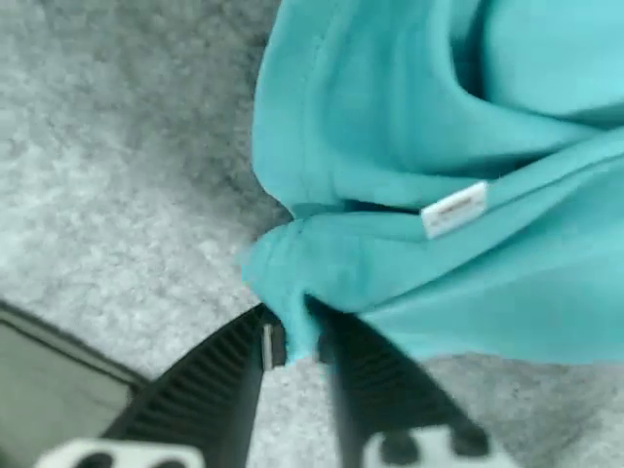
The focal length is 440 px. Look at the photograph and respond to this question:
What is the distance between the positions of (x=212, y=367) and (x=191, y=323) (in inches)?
1.76

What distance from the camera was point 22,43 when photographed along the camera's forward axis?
0.295 feet

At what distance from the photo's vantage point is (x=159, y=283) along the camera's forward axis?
0.424ft

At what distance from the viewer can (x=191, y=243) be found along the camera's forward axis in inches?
4.79

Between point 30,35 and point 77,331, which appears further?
point 77,331

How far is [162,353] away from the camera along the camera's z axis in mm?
149

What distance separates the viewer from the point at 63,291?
0.128m

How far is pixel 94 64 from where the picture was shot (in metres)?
0.094

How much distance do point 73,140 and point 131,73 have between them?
22mm

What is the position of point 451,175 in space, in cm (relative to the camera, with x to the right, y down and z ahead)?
(3.6, -1.3, 10.7)

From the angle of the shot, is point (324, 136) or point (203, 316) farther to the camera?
point (203, 316)

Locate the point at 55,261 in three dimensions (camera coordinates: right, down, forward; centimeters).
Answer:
(-6.7, 0.9, 12.1)

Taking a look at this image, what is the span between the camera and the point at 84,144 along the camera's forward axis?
4.09 inches

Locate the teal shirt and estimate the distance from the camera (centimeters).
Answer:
[428, 195], 10.8 centimeters

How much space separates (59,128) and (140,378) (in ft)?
0.303

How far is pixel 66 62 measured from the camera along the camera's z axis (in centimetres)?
9.3

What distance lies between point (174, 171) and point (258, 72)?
0.032 meters

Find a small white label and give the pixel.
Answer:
(454, 209)
